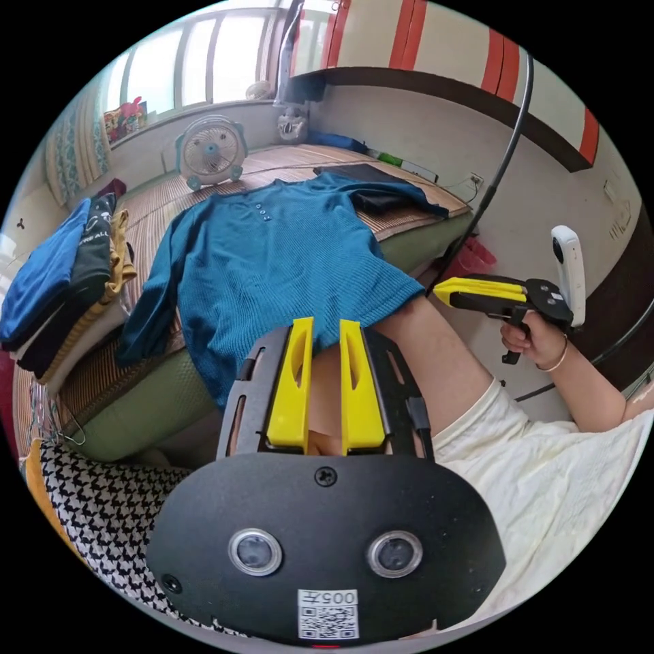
Depth reading at the spot at pixel (482,387)?

around 9 inches

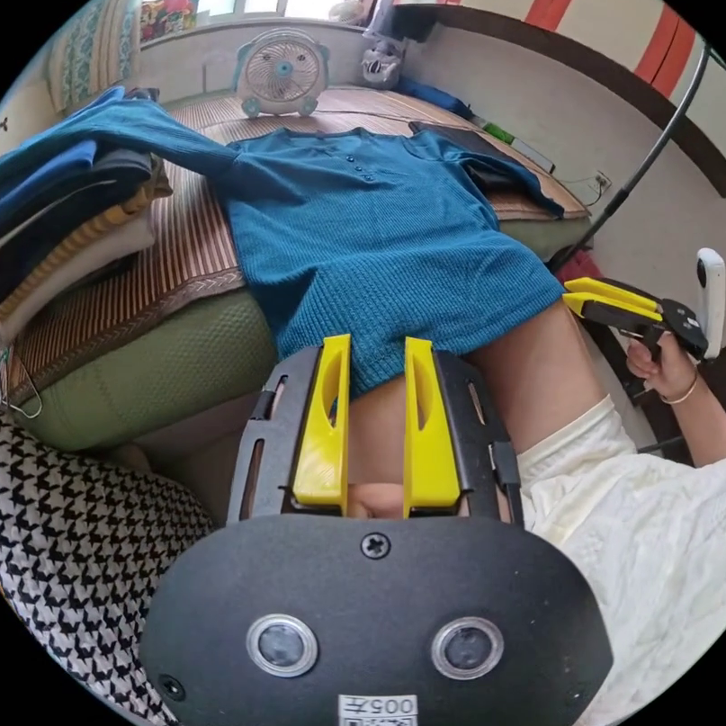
Depth reading at the spot at pixel (175,256)?

around 12 inches

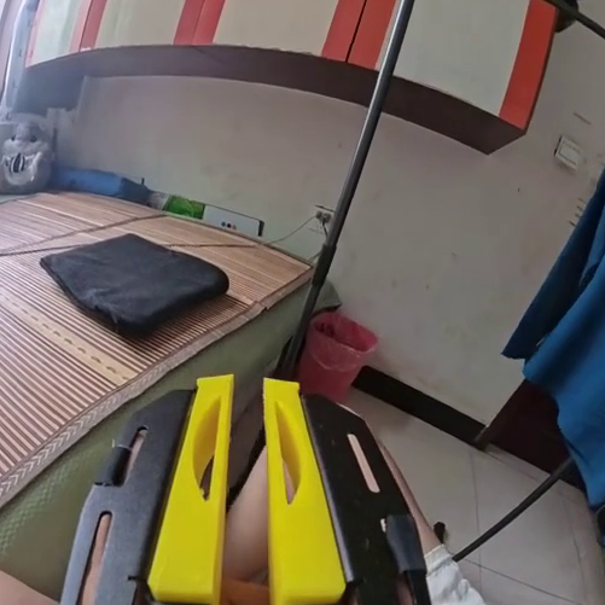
Depth reading at the spot at pixel (481,146)?

around 52 inches

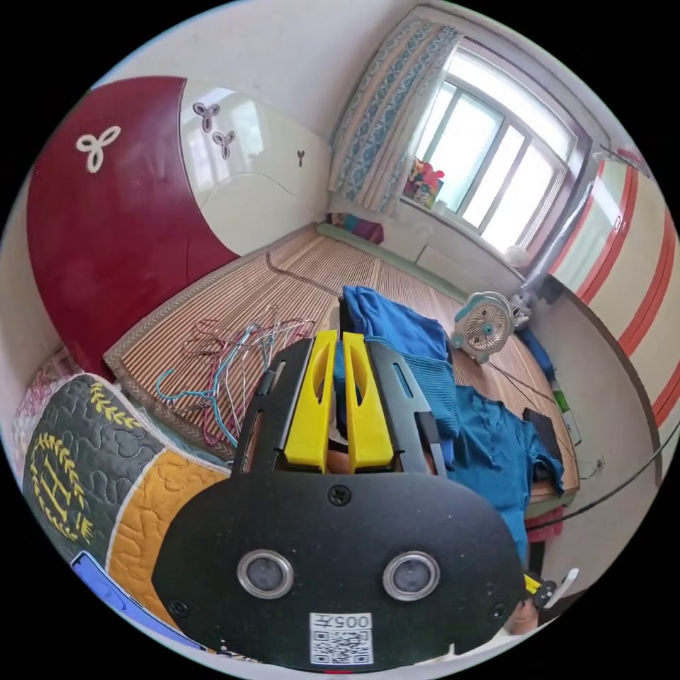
Depth reading at the spot at pixel (251,382)?

around 19 inches

